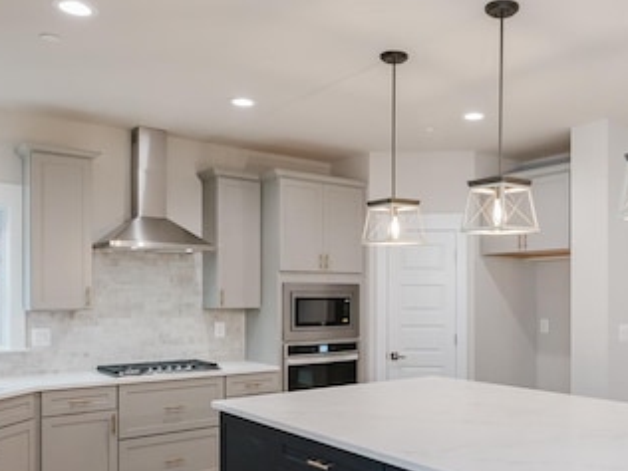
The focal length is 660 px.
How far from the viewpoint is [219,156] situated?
5438mm

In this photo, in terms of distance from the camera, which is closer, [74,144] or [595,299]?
[595,299]

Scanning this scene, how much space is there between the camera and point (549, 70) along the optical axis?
11.1 ft

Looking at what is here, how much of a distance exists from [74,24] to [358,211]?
8.87 feet

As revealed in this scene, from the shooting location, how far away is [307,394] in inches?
126

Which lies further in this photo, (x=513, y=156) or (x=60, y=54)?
(x=513, y=156)

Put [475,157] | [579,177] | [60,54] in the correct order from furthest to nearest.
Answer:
[475,157]
[579,177]
[60,54]

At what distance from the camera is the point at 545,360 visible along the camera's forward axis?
5329 mm

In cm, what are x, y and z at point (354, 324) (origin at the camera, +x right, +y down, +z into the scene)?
(34, 73, 528)

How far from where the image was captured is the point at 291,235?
5.07 metres

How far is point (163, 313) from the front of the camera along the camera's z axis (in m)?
5.08

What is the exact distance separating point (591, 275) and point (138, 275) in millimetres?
3218

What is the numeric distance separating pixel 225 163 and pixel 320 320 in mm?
1465

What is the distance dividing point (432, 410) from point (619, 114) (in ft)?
8.23

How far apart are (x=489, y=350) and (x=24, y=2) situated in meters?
3.82

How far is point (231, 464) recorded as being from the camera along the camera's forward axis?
3.07 m

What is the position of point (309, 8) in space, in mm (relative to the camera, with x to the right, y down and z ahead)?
(-3, -938, 2881)

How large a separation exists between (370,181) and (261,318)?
55.5 inches

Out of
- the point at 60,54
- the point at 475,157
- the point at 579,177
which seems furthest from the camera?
the point at 475,157

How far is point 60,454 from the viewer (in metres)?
4.10

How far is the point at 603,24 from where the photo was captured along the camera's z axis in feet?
9.22

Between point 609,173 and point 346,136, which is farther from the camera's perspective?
point 346,136

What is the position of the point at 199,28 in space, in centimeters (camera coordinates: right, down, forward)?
(-49, -92, 316)
